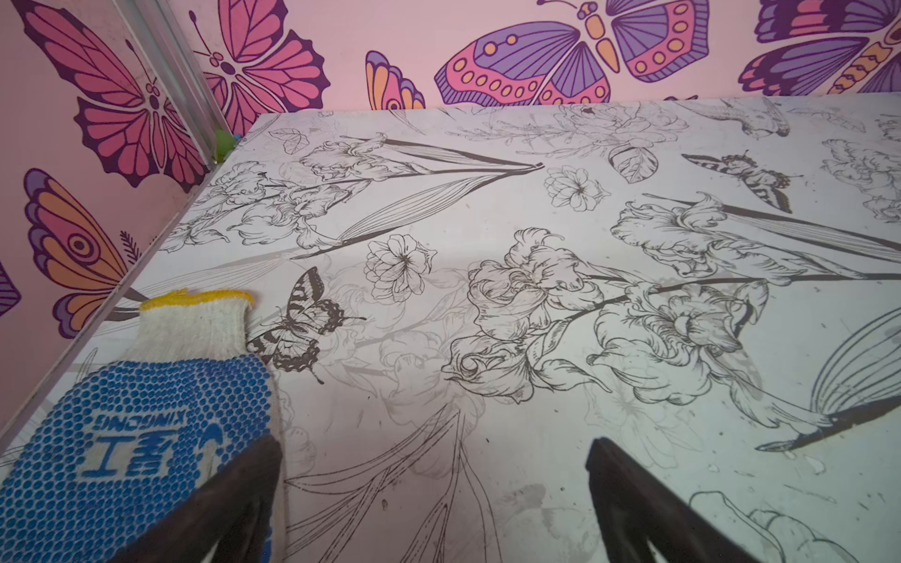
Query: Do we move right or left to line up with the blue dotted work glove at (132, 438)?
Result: left
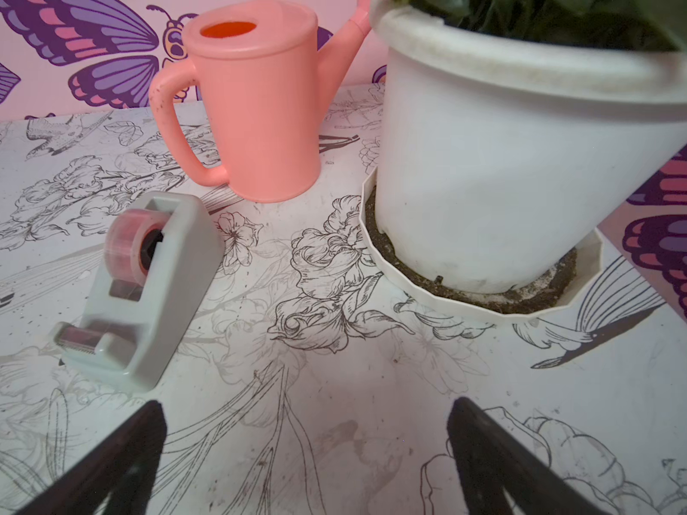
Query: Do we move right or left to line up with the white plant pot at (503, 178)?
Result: right
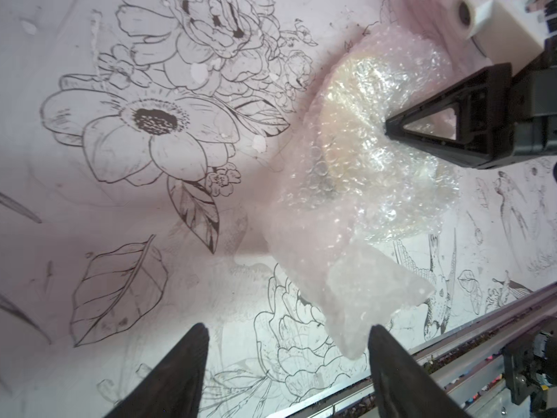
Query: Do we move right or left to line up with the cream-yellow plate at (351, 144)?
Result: right
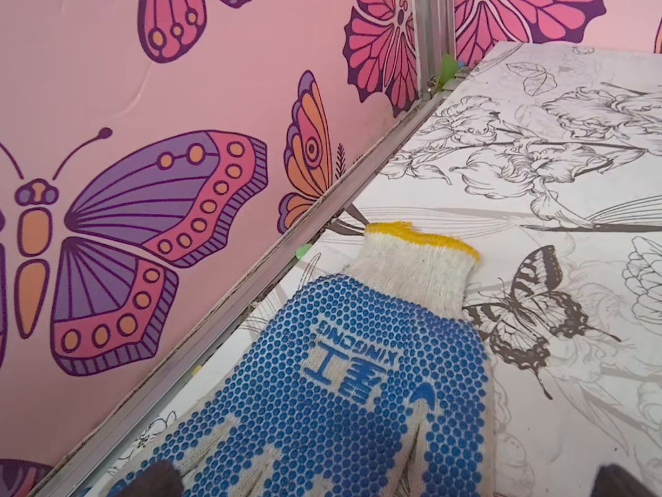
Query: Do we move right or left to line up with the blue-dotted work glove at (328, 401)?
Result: left
